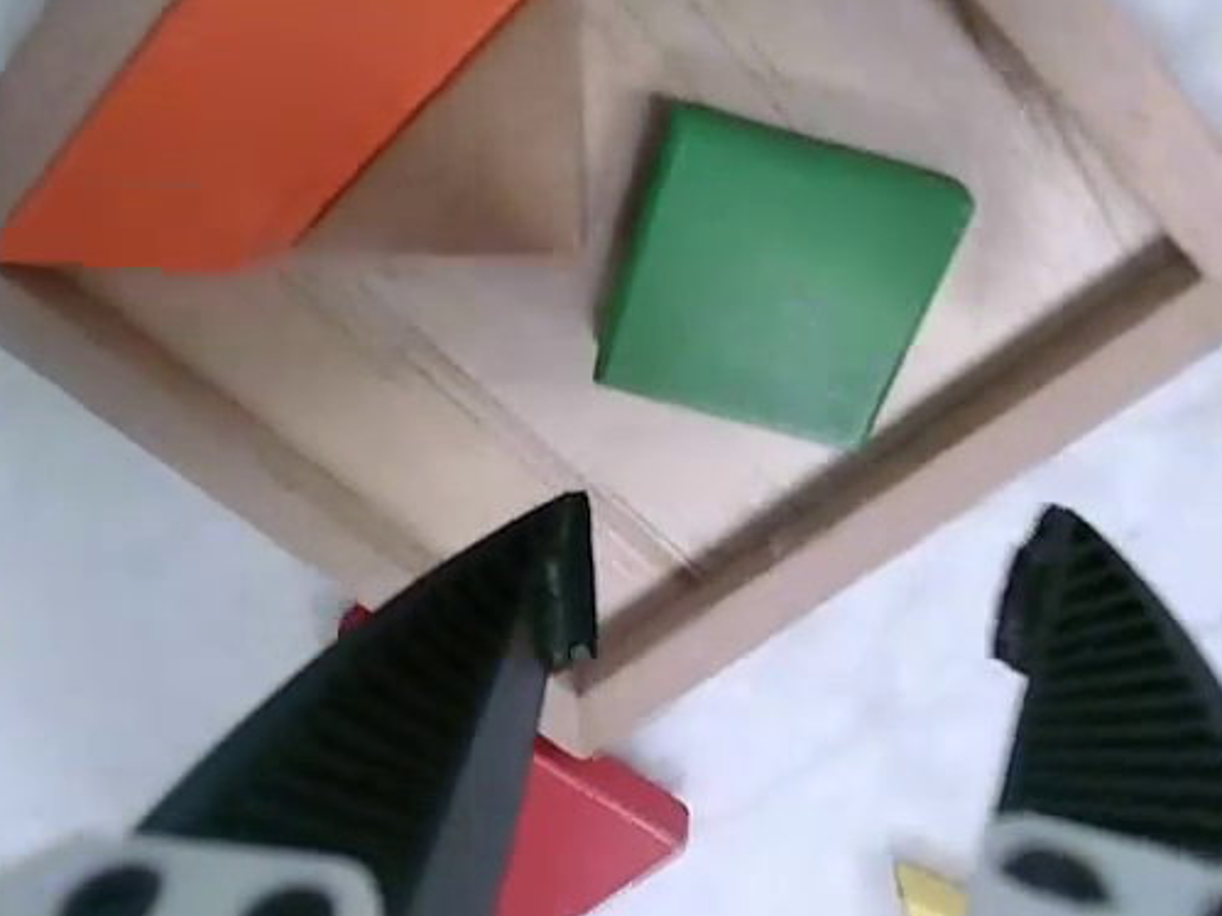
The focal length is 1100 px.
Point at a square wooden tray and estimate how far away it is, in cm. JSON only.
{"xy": [1122, 373], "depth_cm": 13.4}
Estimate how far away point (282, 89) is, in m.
0.12
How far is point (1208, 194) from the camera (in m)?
0.12
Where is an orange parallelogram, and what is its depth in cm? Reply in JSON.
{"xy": [268, 101], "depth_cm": 11.9}
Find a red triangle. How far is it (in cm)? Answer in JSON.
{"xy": [584, 841], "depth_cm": 18.0}
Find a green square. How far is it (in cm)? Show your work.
Location: (782, 268)
Endpoints: (739, 419), (816, 141)
Apparent span = √((816 - 739)² + (419 - 141)²) = 288 px
Actual span ≈ 3.5 cm
Depth = focal length · actual span / apparent span = 1100 · 3.5 / 288 = 13.4 cm
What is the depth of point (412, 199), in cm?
12.8
